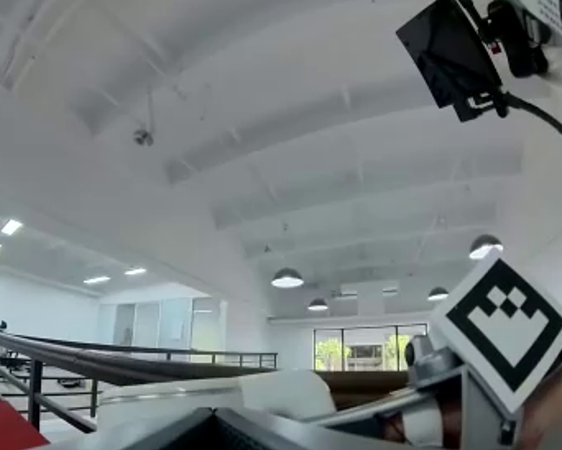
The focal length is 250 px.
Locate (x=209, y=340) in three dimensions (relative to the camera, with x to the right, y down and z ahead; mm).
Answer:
(-1459, 2487, 4795)

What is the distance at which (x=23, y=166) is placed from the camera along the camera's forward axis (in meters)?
1.559

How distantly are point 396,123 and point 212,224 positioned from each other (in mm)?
3296

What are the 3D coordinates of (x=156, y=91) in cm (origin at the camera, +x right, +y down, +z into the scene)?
(-117.4, -145.7, 231.3)

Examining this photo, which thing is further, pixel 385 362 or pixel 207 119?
pixel 385 362

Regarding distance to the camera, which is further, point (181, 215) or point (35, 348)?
point (181, 215)

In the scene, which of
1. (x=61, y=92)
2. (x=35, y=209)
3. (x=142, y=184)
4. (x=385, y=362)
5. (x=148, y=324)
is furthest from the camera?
(x=385, y=362)

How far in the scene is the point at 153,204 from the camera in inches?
125.85

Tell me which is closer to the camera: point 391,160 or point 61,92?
point 61,92

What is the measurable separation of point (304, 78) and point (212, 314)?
4571mm

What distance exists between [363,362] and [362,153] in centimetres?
497.3

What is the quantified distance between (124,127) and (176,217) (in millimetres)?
1557

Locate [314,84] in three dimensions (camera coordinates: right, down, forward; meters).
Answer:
(0.404, -1.479, 2.659)

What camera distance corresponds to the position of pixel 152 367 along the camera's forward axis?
0.377 meters

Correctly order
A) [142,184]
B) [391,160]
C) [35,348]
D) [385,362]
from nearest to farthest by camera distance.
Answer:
1. [35,348]
2. [142,184]
3. [391,160]
4. [385,362]

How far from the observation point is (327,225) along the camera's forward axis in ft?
16.818

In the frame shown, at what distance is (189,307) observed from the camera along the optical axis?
16.347 feet

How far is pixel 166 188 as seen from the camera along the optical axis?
353.6 cm

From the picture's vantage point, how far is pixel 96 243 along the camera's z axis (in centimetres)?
232.5

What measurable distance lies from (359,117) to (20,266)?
668.3 cm

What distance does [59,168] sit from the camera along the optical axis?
6.358ft

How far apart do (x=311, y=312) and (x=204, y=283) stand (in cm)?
332.6

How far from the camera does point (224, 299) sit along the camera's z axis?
4835mm
